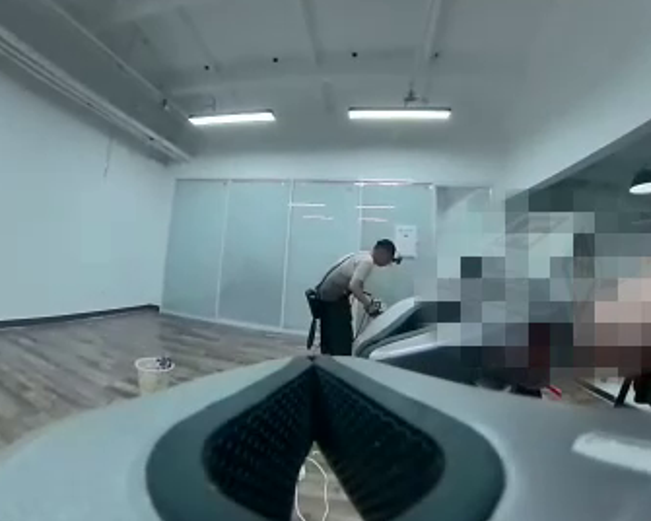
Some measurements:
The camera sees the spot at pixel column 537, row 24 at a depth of 8 feet.
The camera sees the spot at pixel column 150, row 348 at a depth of 10 feet.
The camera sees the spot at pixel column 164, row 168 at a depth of 15 feet.
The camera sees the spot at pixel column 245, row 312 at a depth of 15 feet.
